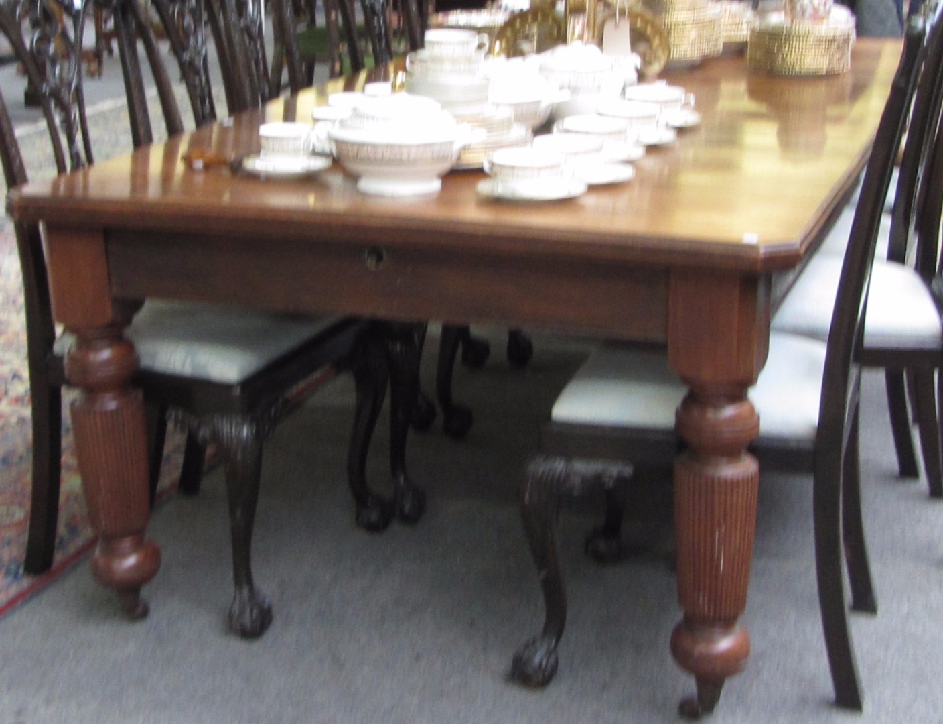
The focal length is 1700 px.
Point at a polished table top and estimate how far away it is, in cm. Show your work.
Pixel: (483, 271)
Edge pixels: (53, 297), (820, 238)
Apparent size = sqrt((820 - 53)^2 + (297 - 238)^2) = 769 px
Physical size: about 131.4 cm
Distance = focal length * physical size / apparent size = 1700 * 131.4 / 769 = 290.5 cm
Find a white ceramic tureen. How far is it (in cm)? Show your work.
Pixel: (399, 145)
Edge pixels: (331, 145), (473, 139)
Apparent size = sqrt((473 - 331)^2 + (145 - 139)^2) = 142 px
Physical size: about 24.0 cm
Distance = focal length * physical size / apparent size = 1700 * 24.0 / 142 = 287.3 cm
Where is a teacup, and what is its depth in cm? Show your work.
Pixel: (524, 164)
Edge pixels: (484, 164), (564, 164)
Apparent size = 564 - 484 = 80 px
Physical size: about 13.6 cm
Distance = focal length * physical size / apparent size = 1700 * 13.6 / 80 = 289.0 cm
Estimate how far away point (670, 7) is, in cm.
440.0
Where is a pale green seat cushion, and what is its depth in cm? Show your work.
Pixel: (212, 339)
Edge pixels: (55, 342), (335, 322)
Apparent size = sqrt((335 - 55)^2 + (342 - 322)^2) = 281 px
Physical size: about 53.8 cm
Distance = focal length * physical size / apparent size = 1700 * 53.8 / 281 = 325.5 cm
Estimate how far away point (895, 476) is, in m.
4.078
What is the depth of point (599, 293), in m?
2.776
